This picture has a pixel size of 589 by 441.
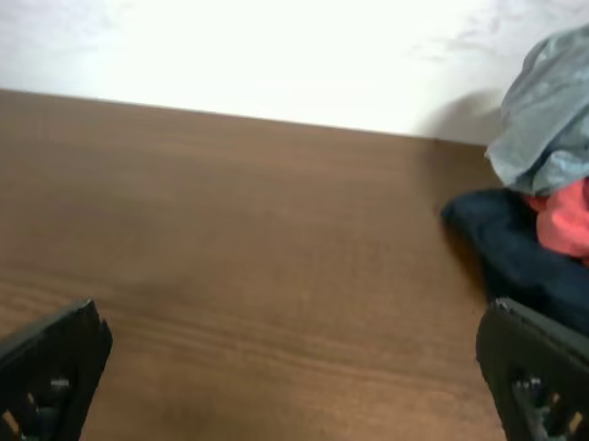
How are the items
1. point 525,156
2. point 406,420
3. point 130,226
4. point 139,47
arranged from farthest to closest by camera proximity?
point 139,47, point 130,226, point 525,156, point 406,420

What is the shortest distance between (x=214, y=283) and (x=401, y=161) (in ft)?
1.055

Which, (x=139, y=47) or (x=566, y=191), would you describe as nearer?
(x=566, y=191)

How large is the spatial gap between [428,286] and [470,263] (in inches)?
2.30

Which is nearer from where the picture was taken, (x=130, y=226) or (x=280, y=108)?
(x=130, y=226)

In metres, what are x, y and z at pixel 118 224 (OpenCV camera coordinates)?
(-0.177, 0.004, 0.398)

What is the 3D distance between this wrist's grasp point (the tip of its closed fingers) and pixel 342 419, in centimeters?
18.5

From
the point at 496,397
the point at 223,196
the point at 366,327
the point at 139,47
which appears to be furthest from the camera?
the point at 139,47

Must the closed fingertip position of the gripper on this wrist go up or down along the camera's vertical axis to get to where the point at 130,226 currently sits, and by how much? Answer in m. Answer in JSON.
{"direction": "up", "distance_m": 0.029}

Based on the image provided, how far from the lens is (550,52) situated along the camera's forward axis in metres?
0.376

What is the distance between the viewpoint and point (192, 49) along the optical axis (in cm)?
57.9

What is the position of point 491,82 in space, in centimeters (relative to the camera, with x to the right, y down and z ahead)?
(26.8, -18.8, 54.0)

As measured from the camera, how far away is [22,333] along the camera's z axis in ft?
0.244

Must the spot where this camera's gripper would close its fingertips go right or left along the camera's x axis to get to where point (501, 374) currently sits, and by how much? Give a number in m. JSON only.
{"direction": "right", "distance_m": 0.047}

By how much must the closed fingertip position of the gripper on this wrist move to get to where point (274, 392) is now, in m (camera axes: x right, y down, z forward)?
(-0.012, 0.080, 0.170)

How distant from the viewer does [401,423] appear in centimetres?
25.3

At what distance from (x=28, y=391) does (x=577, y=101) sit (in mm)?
375

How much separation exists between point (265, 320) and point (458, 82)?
0.435m

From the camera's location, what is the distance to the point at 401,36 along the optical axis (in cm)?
52.4

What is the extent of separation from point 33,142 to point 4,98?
0.201 m

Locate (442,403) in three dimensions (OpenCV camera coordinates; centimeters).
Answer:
(9.8, 12.2, 26.5)

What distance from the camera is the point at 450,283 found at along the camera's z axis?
14.02 inches

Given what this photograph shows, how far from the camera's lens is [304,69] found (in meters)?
0.570

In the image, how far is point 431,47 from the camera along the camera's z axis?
526 millimetres

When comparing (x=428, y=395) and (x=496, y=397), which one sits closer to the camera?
(x=496, y=397)

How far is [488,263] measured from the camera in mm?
341

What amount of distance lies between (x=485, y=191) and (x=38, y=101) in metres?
0.686
